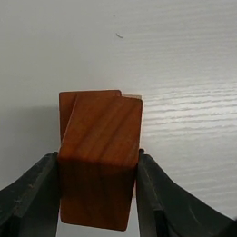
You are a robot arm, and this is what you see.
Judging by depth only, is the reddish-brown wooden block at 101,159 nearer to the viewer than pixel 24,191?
no
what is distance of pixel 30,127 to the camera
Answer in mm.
269 millimeters from the camera.
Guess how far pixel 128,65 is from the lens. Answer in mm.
About 271 millimeters from the camera.
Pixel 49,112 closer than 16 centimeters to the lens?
no
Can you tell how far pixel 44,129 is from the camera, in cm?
It's 26.9 centimeters away.
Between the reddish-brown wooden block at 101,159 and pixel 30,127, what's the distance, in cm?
Around 14.9 centimeters, point to point.
